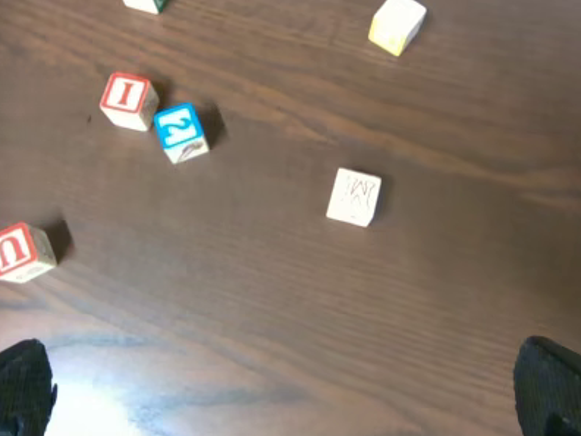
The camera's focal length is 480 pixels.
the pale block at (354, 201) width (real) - 3.0 centimetres
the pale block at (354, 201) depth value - 32.4 centimetres
